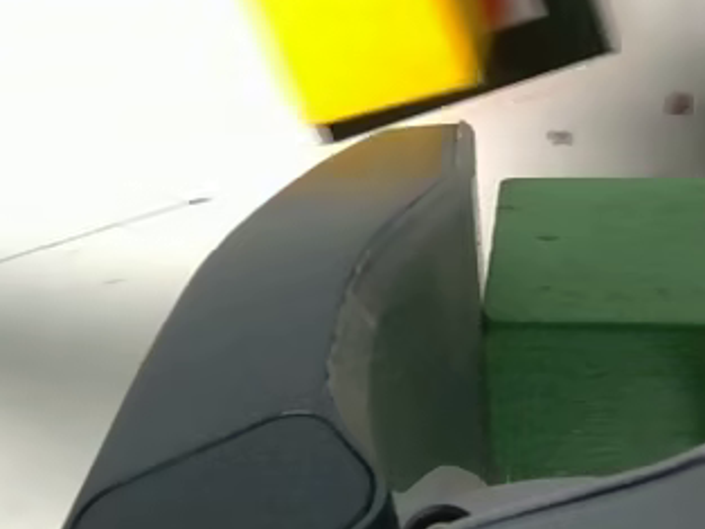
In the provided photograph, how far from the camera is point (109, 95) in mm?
297

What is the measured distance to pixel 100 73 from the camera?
11.55 inches

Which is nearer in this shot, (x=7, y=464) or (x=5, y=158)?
(x=5, y=158)

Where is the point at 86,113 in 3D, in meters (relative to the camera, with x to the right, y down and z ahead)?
(-0.087, -0.051, 0.303)

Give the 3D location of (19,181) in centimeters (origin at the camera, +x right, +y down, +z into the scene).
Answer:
(-11.5, -3.0, 32.3)

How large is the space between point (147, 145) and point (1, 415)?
15.4 cm

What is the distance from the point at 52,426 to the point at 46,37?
17.3cm

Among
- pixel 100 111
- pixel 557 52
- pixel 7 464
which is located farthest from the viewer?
pixel 7 464

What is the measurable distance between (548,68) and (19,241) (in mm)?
202

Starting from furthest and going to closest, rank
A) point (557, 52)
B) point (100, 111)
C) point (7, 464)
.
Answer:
point (7, 464)
point (100, 111)
point (557, 52)

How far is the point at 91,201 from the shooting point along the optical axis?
322 mm

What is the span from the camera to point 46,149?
31.4 cm

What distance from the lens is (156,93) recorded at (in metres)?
0.293

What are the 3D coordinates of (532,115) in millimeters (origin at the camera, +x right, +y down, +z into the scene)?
(57, -47, 270)

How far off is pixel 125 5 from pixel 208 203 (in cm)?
7.1

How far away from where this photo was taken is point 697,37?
0.804ft

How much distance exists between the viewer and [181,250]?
32.6 cm

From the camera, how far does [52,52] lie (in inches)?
11.53

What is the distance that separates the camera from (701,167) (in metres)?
0.267

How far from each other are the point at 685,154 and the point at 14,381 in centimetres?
27.7

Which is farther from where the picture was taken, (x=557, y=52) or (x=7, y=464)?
(x=7, y=464)

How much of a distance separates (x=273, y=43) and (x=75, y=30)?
0.410 ft
